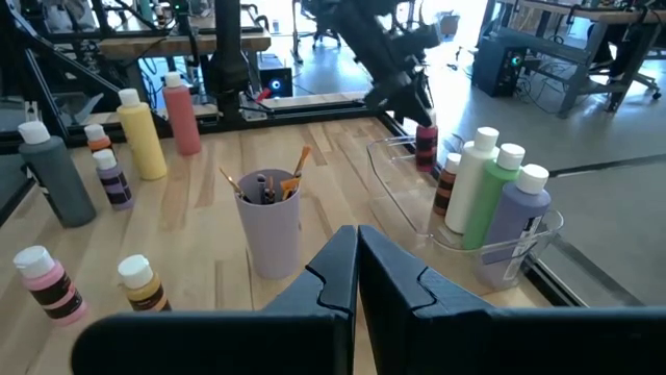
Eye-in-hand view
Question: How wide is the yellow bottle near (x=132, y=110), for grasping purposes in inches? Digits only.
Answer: 1.9

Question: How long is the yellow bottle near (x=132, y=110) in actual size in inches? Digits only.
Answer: 6.5

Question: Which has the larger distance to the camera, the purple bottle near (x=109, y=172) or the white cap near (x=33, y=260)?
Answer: purple bottle

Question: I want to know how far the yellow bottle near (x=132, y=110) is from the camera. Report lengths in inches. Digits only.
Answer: 21.8

